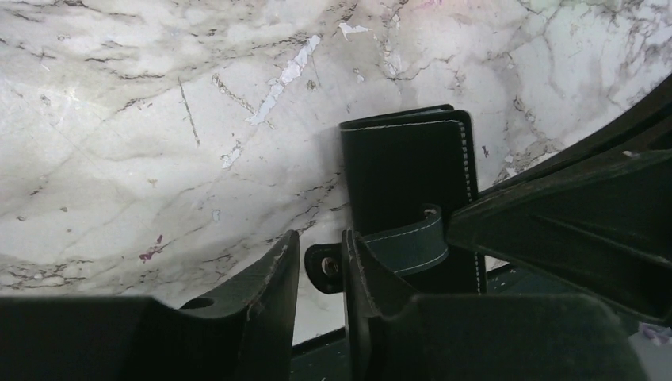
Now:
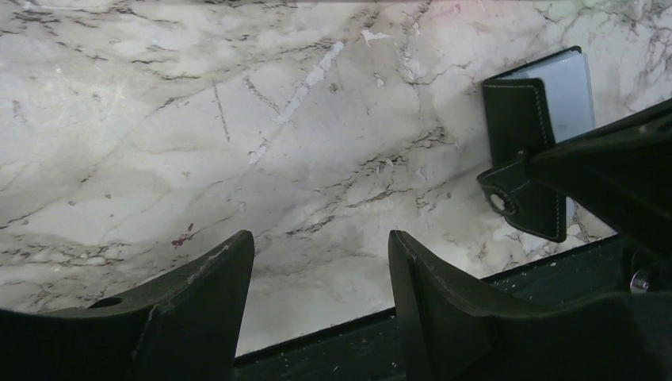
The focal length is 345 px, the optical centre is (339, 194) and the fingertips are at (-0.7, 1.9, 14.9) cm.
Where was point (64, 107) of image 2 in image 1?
[7, 111]
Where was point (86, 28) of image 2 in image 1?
[29, 23]
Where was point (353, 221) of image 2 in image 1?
[336, 225]
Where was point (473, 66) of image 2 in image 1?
[456, 60]
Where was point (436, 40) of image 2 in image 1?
[417, 33]
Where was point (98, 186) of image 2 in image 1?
[52, 198]
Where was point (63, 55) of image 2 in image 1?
[3, 53]
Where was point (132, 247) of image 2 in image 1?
[94, 264]
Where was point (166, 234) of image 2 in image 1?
[133, 248]
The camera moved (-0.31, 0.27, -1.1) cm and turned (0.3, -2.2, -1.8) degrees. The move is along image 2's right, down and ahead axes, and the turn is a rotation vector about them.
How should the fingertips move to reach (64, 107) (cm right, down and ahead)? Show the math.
In image 1: (7, 111)
Lens distortion: small
Without the rotation = (7, 111) rotated by (-0.3, 2.2, 1.8) degrees = (35, 106)
Shift in x = 35 - 64 = -29 px
Pixels from centre = 35 - 339 = -304 px
Depth = (focal length · move right - pixels from centre · move ahead) / shift = (345 · (-0.31) - (-304) · (-1.1)) / (-29) = (-106.95 - 334.4) / (-29) = -441.35 / (-29) = 15.2 cm
Right of the camera ≈ -12.3 cm
Down from the camera ≈ -3.9 cm
Offset = (right, down, depth) - fingertips = (-12.3, -3.9, 15.2) - (-0.7, 1.9, 14.9) = (-11.6, -5.8, 0.3) cm
Between the fingers? no
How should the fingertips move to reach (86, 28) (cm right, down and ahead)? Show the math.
In image 1: (29, 23)
Lens distortion: small
Without the rotation = (29, 23) rotated by (-0.3, 2.2, 1.8) degrees = (58, 22)
Shift in x = 58 - 86 = -28 px
Pixels from centre = 58 - 339 = -281 px
Depth = (focal length · move right - pixels from centre · move ahead) / shift = (345 · (-0.31) - (-281) · (-1.1)) / (-28) = (-106.95 - 309.1) / (-28) = -416.05 / (-28) = 14.9 cm
Right of the camera ≈ -11.1 cm
Down from the camera ≈ -7.3 cm
Offset = (right, down, depth) - fingertips = (-11.1, -7.3, 14.9) - (-0.7, 1.9, 14.9) = (-10.4, -9.2, 0.0) cm
Between the fingers? no
